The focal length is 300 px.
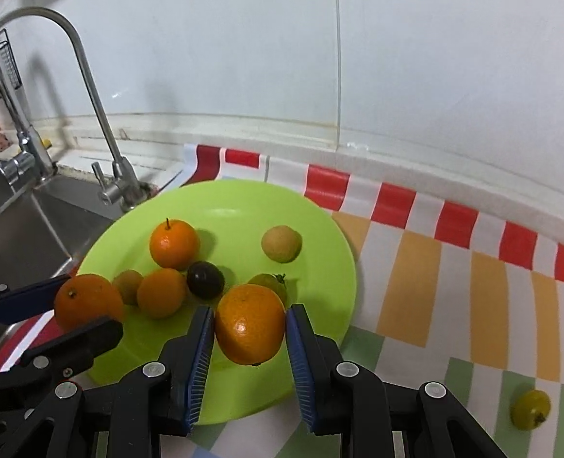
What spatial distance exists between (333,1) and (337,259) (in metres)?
0.209

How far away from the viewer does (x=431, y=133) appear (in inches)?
9.32

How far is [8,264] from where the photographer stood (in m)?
0.383

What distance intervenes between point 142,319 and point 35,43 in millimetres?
547

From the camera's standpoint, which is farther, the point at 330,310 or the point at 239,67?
the point at 239,67

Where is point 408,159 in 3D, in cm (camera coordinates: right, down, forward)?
(12.1, -6.5, 26.0)

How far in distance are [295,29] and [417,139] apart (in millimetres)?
146

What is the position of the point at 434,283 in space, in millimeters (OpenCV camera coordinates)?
(121, 42, 212)

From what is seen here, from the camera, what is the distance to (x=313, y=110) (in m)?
0.272

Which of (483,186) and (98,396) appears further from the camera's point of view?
(483,186)

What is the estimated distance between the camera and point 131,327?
0.187 meters

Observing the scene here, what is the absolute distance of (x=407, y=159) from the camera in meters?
0.260

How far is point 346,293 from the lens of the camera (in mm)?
190

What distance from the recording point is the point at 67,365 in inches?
3.58

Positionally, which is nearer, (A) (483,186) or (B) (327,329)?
(B) (327,329)

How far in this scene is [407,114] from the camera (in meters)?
0.235

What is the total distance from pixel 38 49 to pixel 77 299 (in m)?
0.535

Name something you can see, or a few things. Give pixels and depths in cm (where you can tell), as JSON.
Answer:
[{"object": "white tiled wall", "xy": [415, 69], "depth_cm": 20.5}, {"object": "lime green plate", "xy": [323, 234], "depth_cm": 23.1}, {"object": "small yellow-green fruit", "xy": [529, 409]}, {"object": "sink", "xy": [3, 234], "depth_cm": 36.8}]
